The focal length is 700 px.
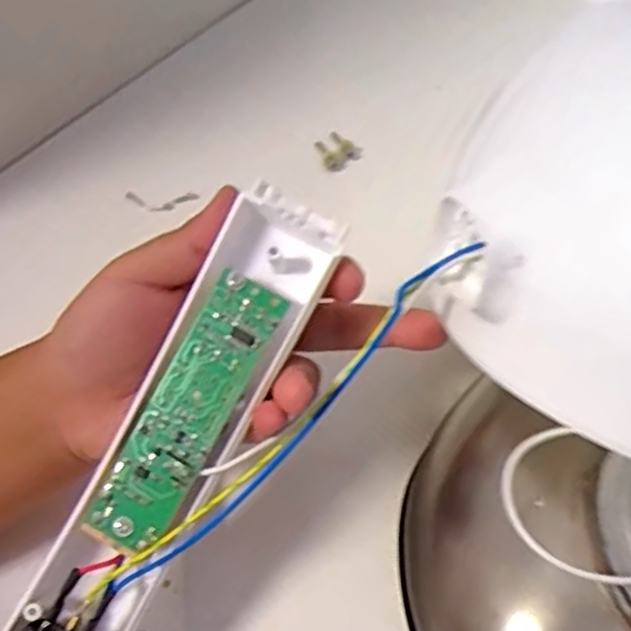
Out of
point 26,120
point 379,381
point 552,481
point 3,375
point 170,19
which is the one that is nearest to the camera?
point 552,481

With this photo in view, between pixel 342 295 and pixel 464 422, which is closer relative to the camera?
pixel 342 295

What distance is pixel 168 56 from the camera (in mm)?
526

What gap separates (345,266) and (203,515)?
0.336 ft

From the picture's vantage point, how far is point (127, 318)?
26.1 cm

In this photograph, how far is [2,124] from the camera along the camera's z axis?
464 mm

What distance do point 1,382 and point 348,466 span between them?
15.4 cm

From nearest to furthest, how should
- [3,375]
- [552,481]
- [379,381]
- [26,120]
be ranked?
[552,481]
[3,375]
[379,381]
[26,120]

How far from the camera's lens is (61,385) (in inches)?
10.57

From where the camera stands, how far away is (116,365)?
0.868 ft

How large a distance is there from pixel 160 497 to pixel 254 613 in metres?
0.084

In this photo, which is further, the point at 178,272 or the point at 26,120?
the point at 26,120

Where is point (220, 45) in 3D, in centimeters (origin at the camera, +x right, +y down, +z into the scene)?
(-6.8, -19.2, 53.0)

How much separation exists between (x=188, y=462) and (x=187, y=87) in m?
0.339

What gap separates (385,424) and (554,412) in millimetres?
114

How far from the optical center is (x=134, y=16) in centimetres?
49.3

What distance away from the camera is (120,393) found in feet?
0.879

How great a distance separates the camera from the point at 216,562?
0.988ft

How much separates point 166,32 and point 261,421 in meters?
0.379

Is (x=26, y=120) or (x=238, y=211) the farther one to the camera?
(x=26, y=120)

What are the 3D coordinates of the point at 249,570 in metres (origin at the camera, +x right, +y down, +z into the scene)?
(-0.030, 0.114, 0.301)

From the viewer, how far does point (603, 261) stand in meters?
0.212

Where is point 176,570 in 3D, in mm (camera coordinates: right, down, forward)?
(-60, 110, 293)
